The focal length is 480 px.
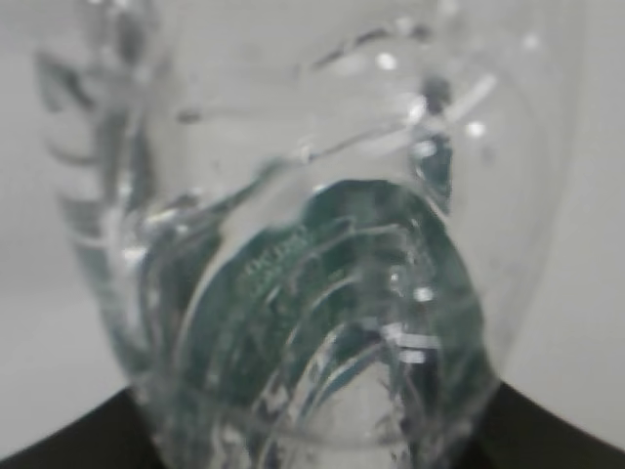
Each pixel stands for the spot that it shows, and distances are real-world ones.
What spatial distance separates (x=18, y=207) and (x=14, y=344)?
68mm

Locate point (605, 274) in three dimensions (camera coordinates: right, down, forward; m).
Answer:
(0.212, 0.041, 0.351)

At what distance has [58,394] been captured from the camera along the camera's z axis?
0.258 m

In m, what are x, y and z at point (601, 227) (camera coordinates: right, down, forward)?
(0.212, 0.007, 0.357)

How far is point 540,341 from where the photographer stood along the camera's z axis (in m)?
0.355

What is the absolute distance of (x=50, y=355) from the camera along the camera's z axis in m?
0.249

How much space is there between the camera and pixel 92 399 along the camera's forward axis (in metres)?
0.276

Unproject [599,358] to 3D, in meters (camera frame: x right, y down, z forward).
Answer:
(0.202, 0.100, 0.344)

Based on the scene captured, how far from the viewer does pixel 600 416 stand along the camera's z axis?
13.38 inches

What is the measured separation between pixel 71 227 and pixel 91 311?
1.99 inches

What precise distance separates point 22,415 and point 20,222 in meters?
0.102

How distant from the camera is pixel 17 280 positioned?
0.743 feet

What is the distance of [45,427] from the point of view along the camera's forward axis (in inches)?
10.07

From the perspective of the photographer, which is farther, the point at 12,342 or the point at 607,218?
the point at 607,218

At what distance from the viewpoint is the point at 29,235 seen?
22.7 centimetres

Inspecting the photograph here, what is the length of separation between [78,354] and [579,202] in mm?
351

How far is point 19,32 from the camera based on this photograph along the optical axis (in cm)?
20.4

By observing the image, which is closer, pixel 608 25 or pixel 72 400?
pixel 72 400

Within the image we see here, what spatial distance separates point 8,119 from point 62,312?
0.100 meters

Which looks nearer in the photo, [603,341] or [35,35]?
[35,35]

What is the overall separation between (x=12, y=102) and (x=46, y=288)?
3.56 inches
